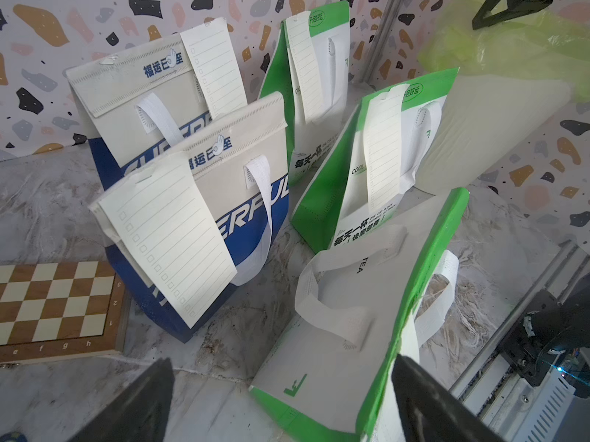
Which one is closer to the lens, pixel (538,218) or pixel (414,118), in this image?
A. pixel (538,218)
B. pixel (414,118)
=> B. pixel (414,118)
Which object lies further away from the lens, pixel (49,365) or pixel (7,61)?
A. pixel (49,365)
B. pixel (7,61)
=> B. pixel (7,61)
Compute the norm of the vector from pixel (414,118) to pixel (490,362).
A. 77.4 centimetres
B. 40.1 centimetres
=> B. 40.1 centimetres
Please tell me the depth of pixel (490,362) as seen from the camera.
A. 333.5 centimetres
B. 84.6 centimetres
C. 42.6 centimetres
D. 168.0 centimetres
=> C. 42.6 centimetres
